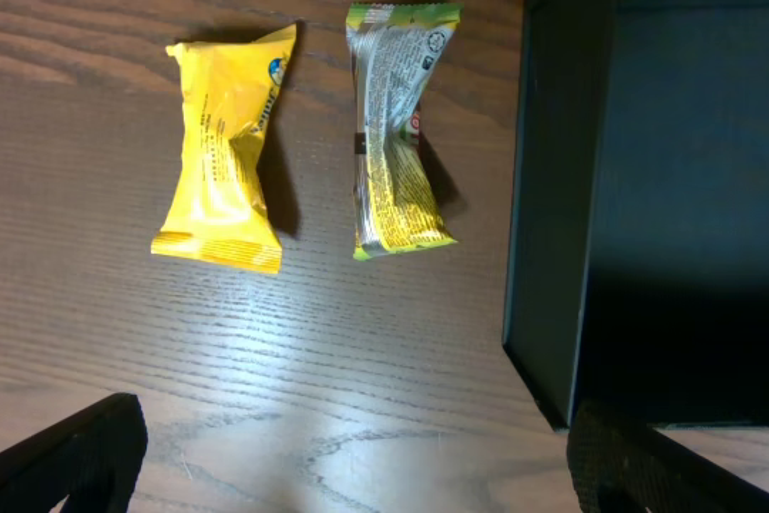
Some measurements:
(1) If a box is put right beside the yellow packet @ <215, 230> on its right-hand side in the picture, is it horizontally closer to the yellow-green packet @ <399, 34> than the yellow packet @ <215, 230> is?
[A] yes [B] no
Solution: A
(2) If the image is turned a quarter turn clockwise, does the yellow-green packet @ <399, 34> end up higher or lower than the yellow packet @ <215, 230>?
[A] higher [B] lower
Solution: B
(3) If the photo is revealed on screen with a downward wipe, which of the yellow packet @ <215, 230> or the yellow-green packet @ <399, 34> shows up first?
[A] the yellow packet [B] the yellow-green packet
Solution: B
